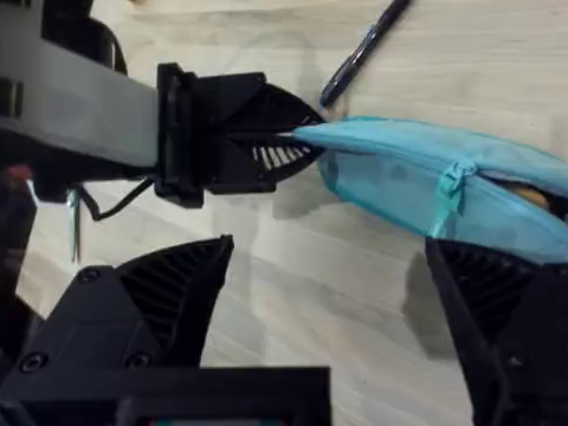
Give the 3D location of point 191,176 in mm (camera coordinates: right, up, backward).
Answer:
(-66, 26, -319)

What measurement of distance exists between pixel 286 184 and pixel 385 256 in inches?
5.38

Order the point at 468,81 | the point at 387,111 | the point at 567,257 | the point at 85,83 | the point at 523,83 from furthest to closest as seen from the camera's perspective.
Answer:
the point at 387,111
the point at 468,81
the point at 523,83
the point at 85,83
the point at 567,257

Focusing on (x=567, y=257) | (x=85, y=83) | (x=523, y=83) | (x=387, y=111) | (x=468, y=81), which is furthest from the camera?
(x=387, y=111)

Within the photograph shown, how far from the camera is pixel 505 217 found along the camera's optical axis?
0.244m

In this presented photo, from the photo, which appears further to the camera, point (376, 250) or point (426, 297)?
point (376, 250)

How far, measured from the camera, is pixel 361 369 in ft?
1.228

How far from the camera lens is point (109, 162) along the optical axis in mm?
312

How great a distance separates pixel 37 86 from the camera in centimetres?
24.5

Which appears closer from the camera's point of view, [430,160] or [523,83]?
[430,160]

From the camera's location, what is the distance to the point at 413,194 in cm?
30.3

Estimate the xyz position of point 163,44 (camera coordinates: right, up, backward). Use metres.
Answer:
(-0.171, 0.243, -0.637)

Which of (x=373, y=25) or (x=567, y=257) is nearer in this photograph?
(x=567, y=257)

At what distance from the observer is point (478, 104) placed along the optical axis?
0.339m

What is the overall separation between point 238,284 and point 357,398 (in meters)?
0.176

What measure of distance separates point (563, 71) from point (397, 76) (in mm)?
138

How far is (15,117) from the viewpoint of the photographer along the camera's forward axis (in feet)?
0.770

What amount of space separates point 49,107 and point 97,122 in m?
0.031

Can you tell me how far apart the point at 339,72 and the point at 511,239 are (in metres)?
0.245

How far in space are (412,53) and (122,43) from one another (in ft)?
1.667

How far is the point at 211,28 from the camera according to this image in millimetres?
573

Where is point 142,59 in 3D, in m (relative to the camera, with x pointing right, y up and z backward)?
(-0.209, 0.229, -0.664)

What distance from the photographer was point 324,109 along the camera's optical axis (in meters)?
0.438
